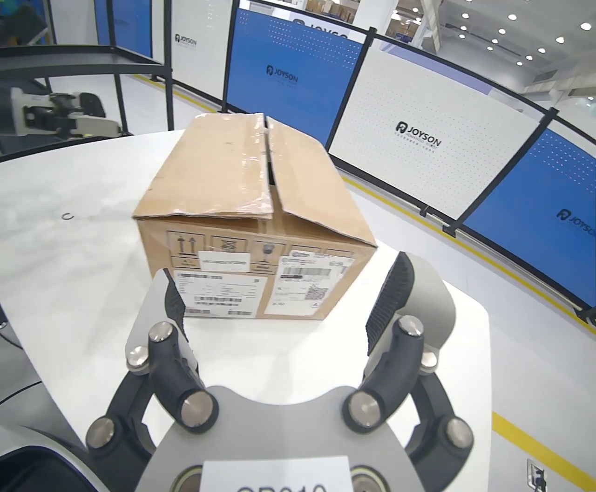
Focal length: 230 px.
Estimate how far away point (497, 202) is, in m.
1.892
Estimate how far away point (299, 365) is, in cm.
30.2
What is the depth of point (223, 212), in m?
0.203
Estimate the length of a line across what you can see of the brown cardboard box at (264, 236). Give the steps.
Physical span ~ 26.1 cm
Endpoints: (161, 167), (345, 290)
Span in pixels = sqrt((345 - 161)**2 + (290 - 167)**2) = 221 px
